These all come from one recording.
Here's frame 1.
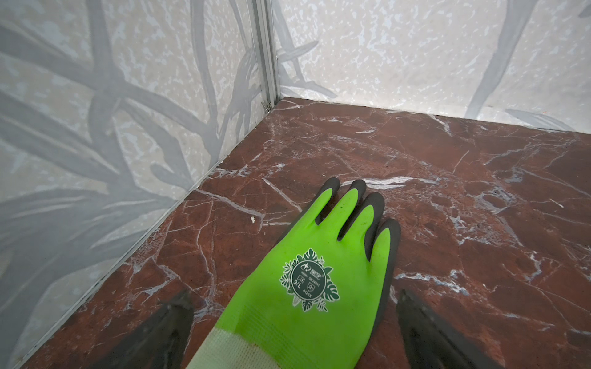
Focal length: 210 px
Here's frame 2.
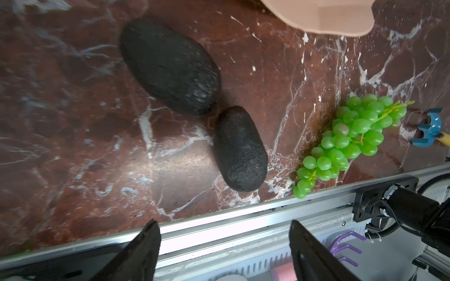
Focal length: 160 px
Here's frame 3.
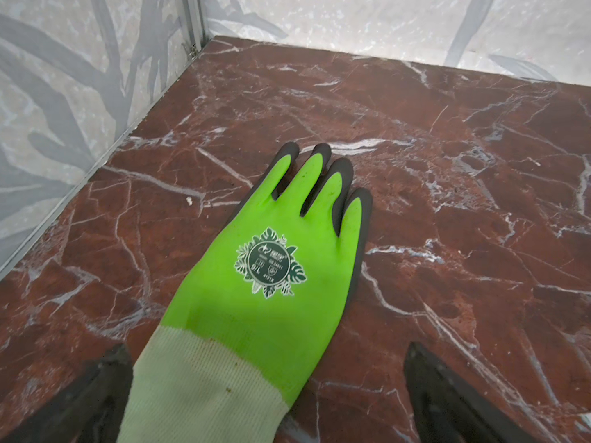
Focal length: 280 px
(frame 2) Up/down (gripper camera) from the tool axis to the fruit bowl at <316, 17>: up
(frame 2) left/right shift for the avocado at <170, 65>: left 3.7 centimetres
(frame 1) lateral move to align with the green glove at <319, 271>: right 2.2 centimetres
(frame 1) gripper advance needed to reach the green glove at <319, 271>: 6.0 centimetres
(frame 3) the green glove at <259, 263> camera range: 18.3 centimetres
